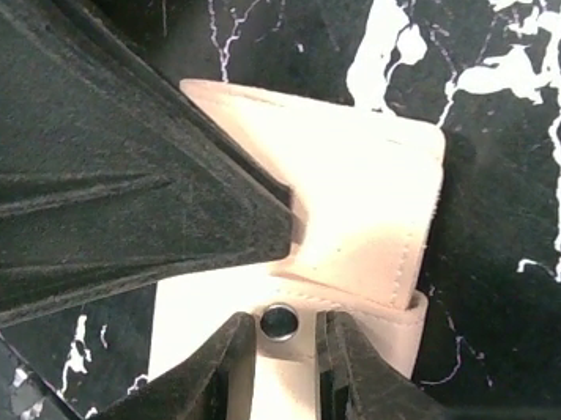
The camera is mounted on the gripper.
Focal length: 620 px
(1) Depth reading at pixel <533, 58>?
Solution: Pixel <533, 58> has a depth from the camera of 13.2 cm.
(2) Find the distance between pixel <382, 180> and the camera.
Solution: Measured from the camera, pixel <382, 180> is 14.2 cm away.
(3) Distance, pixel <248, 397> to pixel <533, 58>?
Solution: distance from pixel <248, 397> to pixel <533, 58> is roughly 9.4 cm
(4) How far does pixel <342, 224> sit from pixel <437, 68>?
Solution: A string stretched from pixel <437, 68> to pixel <342, 224> would measure 4.2 cm.
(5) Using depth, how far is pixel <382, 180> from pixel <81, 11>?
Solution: In the real scene, pixel <382, 180> and pixel <81, 11> are separated by 7.2 cm, point to point.
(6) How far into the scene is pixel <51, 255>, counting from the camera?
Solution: The depth of pixel <51, 255> is 12.9 cm.
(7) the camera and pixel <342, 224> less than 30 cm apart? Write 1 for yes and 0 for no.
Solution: 1
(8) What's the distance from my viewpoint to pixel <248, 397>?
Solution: Pixel <248, 397> lies at roughly 12.8 cm from the camera.
